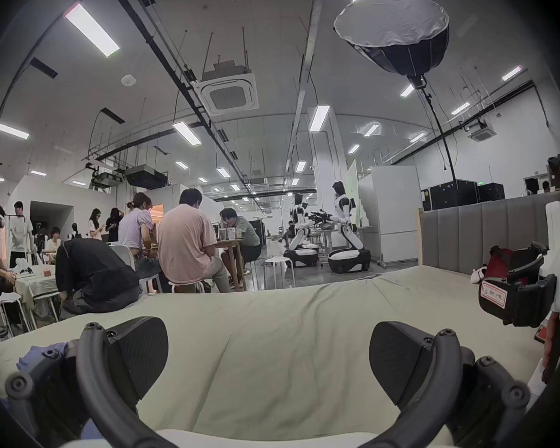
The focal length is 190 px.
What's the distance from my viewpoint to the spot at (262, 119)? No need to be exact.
609 centimetres
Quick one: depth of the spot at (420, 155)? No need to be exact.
578 centimetres
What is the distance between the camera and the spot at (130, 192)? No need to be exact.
569 centimetres
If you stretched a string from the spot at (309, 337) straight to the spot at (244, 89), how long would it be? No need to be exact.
347 centimetres
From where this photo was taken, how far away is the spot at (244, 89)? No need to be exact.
262 centimetres
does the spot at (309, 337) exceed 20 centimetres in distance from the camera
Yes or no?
yes
